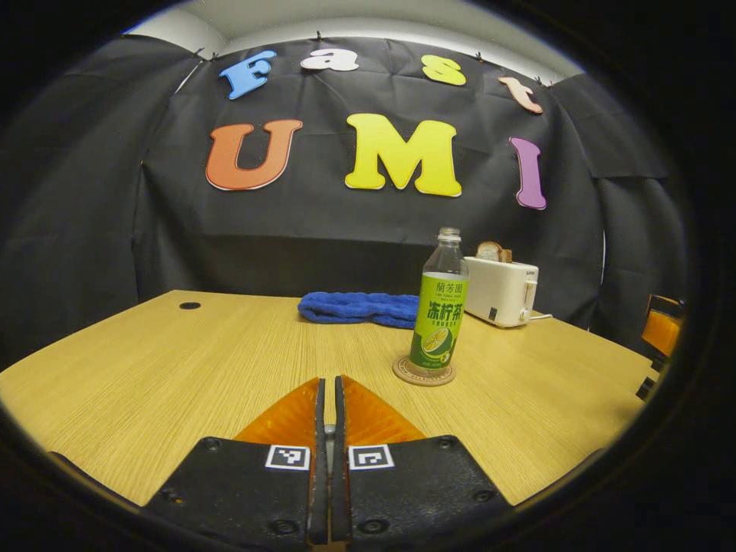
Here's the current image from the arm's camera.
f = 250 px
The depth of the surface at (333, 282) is 64 cm.
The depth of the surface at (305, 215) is 62 cm.
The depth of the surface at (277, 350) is 32 cm.
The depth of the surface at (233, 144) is 59 cm.
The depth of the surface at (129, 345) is 22 cm.
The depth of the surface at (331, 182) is 62 cm.
